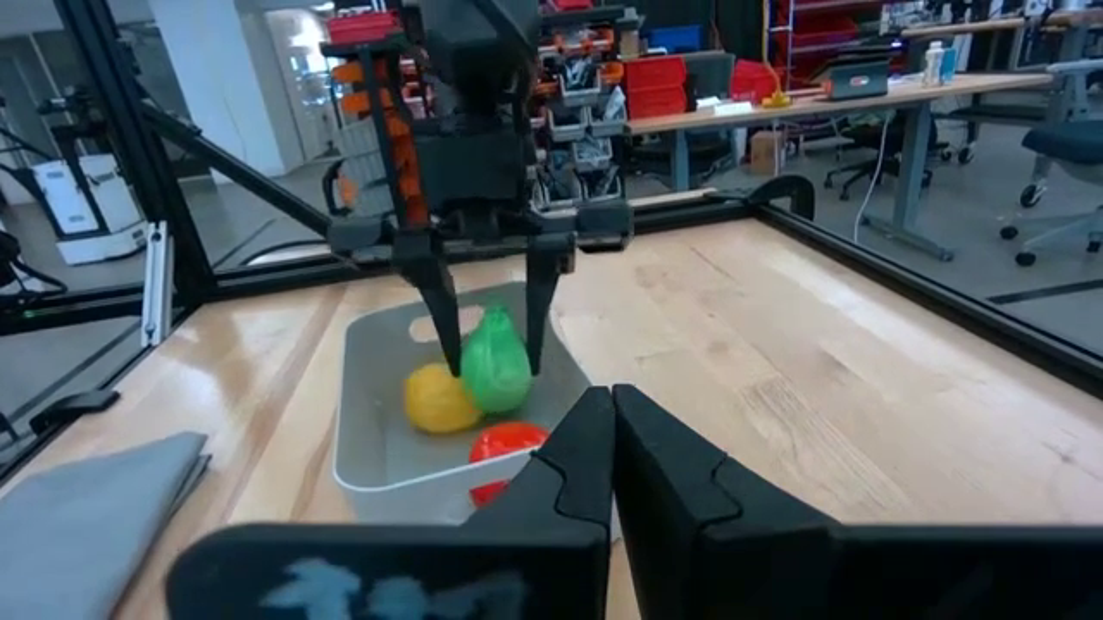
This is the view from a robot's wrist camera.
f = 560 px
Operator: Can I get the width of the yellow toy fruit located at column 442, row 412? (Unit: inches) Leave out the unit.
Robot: 1.7
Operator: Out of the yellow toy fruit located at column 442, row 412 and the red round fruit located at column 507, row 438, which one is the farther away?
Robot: yellow toy fruit
